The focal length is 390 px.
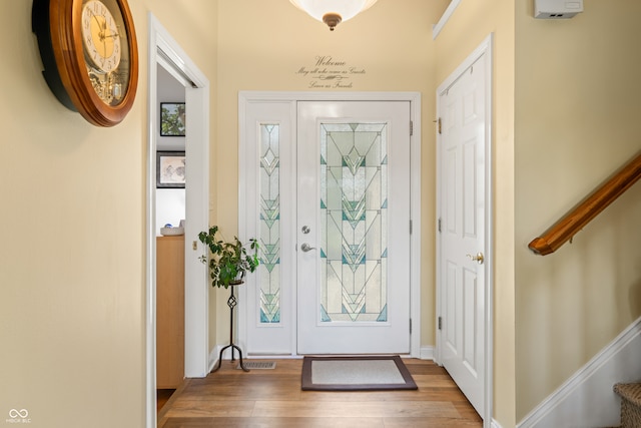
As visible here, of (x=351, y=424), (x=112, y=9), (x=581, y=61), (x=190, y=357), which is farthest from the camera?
(x=190, y=357)

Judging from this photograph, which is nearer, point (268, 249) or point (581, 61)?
point (581, 61)

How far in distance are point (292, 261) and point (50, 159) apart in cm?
215

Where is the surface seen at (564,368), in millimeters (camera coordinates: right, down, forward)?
(1139, 720, 1825)

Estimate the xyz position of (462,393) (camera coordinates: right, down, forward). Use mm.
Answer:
(915, 1158, 2523)

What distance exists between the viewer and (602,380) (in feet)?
5.97

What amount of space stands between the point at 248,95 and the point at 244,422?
2.30 metres

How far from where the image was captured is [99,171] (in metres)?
1.40

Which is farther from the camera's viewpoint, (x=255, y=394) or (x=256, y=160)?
(x=256, y=160)

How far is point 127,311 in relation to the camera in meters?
1.60

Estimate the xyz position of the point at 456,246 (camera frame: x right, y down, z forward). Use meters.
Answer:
(0.91, 0.21, 2.62)

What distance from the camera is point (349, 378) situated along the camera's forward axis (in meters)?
2.71

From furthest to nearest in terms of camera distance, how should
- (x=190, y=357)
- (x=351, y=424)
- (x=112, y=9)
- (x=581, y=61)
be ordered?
(x=190, y=357) → (x=351, y=424) → (x=581, y=61) → (x=112, y=9)

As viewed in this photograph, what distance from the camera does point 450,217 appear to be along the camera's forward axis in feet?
9.02

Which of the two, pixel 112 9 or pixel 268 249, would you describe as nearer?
pixel 112 9

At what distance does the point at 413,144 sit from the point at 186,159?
1.73 metres

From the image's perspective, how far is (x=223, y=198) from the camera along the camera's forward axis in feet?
10.2

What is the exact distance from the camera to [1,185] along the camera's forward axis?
0.94m

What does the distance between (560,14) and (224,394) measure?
9.14 feet

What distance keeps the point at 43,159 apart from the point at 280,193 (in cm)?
209

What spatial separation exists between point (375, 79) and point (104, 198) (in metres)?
2.32

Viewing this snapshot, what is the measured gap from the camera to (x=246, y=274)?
3.14m

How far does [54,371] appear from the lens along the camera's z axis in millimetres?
1150
